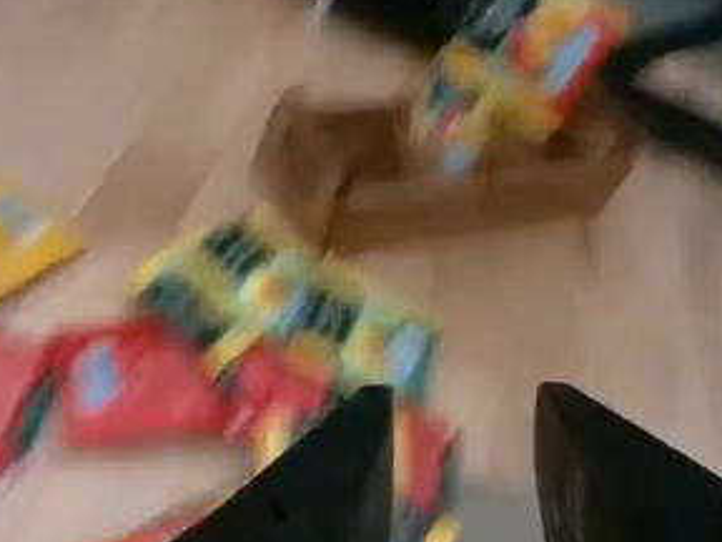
Please verify whether the lens is less than 40 inches from the spot at (x=126, y=11).
Answer: Yes.
Tell me if the spot at (x=51, y=375) is beyond 30 inches from the camera.
Answer: No.
Tell me the distance from the camera to the spot at (x=282, y=475).
Answer: 3.0 inches.
distance from camera to the spot at (x=68, y=528)?
Answer: 12.4 inches.
At what distance from the camera does the spot at (x=394, y=262) appear?
Answer: 18.6 inches.
I want to know how far the spot at (x=592, y=415) is from the camera.
Answer: 3.7 inches.
What is the depth value of the spot at (x=663, y=279)?
Answer: 21.7 inches.
Based on this photo, what's the distance between the spot at (x=282, y=475) and the spot at (x=68, y=528)?
Answer: 10.7 inches.
